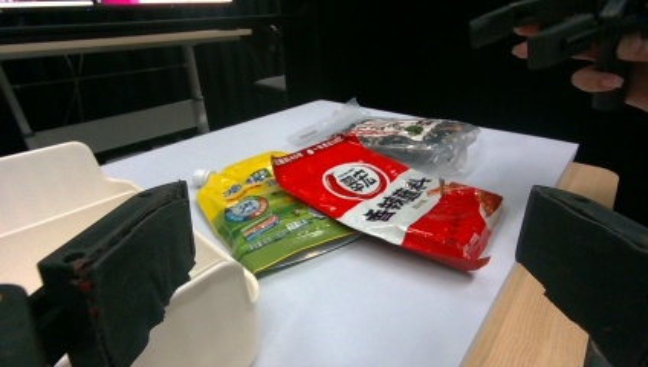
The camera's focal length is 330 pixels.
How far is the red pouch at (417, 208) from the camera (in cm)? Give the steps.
Physical span: about 21.1 cm
Endpoints: (287, 155), (488, 237)
Apparent span = sqrt((488 - 287)^2 + (237 - 155)^2) = 217 px
Depth = focal length * physical span / apparent span = 330 * 21.1 / 217 = 32.1 cm
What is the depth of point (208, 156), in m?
0.487
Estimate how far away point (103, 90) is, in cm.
172.5
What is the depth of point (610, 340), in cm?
6.7
